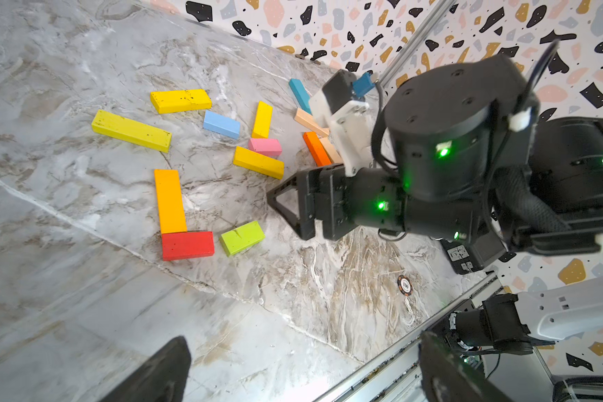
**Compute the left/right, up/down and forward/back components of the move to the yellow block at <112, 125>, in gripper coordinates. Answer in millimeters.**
It's 259 millimeters left, 48 millimeters up and 273 millimeters forward.

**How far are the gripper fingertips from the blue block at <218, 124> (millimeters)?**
Close to 391 millimeters.

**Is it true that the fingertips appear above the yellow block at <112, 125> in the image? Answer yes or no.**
No.

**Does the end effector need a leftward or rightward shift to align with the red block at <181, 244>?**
Left, no doubt.

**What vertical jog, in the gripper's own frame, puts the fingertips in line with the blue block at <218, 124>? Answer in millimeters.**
The up/down move of the end effector in its own frame that lines it up with the blue block at <218, 124> is 39 millimeters up.

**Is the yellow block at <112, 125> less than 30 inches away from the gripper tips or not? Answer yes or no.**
yes

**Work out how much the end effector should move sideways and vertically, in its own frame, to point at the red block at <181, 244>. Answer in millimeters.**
The in-plane displacement from the gripper axis to the red block at <181, 244> amounts to 153 millimeters left and 76 millimeters down.

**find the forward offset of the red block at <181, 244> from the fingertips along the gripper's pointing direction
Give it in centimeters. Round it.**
Roughly 18 centimeters.

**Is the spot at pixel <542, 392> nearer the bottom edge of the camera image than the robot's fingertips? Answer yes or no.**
Yes.

